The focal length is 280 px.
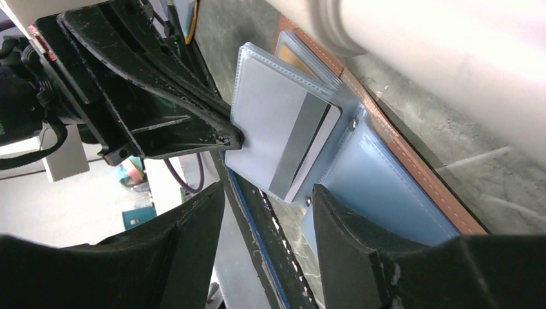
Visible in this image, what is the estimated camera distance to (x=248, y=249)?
1.148ft

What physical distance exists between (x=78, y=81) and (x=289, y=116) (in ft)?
0.43

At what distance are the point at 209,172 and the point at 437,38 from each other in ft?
1.54

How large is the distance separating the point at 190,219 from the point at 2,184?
3499 mm

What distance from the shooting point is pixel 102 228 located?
257.3 cm

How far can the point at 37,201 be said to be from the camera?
8.320 feet

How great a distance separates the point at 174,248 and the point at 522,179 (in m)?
0.10

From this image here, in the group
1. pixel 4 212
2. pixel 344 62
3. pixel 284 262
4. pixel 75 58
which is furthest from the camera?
pixel 4 212

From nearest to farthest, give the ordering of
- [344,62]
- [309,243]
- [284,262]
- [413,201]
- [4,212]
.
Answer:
[413,201]
[344,62]
[309,243]
[284,262]
[4,212]

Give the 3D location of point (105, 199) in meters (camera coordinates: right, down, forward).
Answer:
(-1.697, 0.460, 2.732)

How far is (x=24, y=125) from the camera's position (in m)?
0.20

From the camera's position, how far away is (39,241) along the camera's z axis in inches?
93.79

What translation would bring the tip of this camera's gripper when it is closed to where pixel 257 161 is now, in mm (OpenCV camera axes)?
(-7, -13, 28)

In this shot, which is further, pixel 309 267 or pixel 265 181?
pixel 309 267

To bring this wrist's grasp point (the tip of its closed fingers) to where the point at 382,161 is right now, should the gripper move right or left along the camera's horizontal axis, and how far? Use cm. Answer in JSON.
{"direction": "right", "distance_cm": 5.1}

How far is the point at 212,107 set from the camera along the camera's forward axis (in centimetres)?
17.3

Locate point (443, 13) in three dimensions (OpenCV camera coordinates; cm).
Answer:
(2.0, -1.7, 3.4)

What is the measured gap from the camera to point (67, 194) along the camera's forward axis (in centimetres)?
265.6

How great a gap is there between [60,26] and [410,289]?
0.21 metres

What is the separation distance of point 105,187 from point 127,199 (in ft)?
0.89

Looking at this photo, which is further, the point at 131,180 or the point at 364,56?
the point at 131,180

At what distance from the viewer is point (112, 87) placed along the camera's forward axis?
0.18 meters

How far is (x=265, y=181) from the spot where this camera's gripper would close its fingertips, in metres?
0.03

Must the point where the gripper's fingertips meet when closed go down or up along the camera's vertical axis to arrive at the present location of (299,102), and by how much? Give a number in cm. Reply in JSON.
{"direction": "up", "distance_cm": 4.3}

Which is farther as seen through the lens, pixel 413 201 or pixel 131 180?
pixel 131 180

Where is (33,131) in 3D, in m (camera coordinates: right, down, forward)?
(-0.187, -0.016, 0.211)

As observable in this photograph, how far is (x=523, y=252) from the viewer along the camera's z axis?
32 mm
